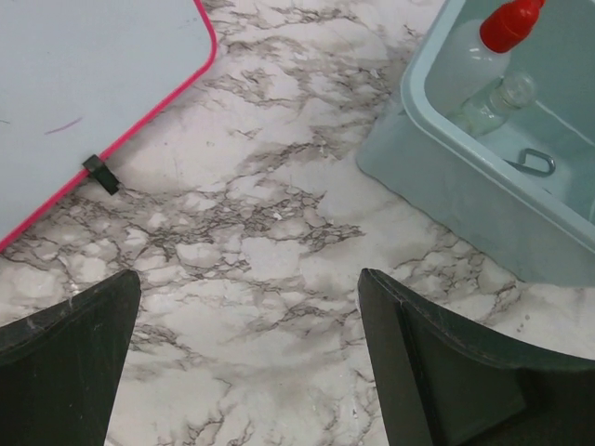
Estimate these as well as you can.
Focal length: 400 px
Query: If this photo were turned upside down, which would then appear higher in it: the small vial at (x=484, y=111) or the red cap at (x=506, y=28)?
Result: the small vial
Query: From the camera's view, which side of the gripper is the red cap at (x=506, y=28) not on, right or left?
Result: left
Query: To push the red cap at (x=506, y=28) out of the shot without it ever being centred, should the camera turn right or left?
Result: left
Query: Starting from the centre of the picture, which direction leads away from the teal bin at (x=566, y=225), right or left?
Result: left
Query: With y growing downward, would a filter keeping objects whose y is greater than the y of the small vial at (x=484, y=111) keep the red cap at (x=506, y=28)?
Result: no
